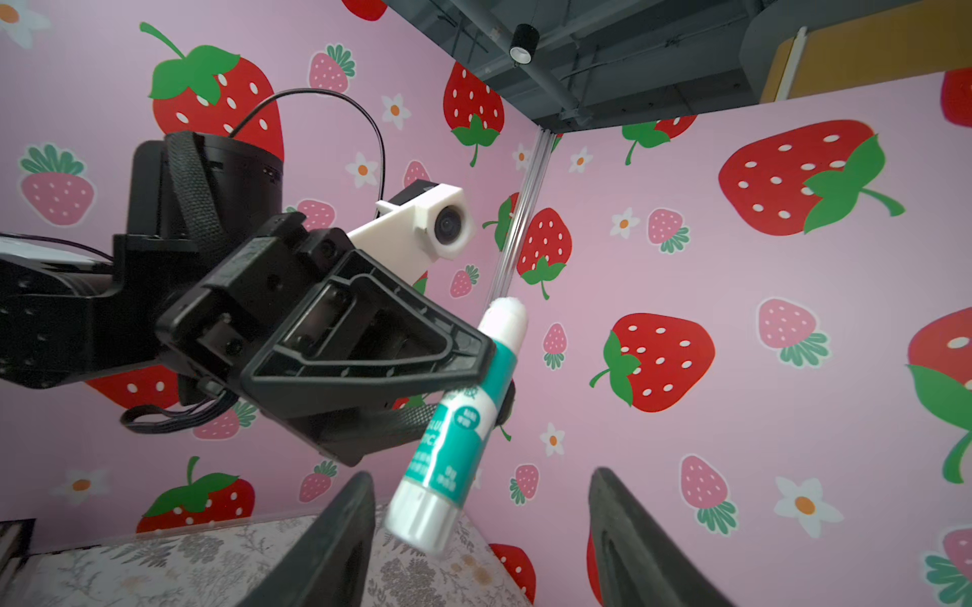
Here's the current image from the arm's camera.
gripper tip distance to the glue stick near (456, 421)	2.5 centimetres
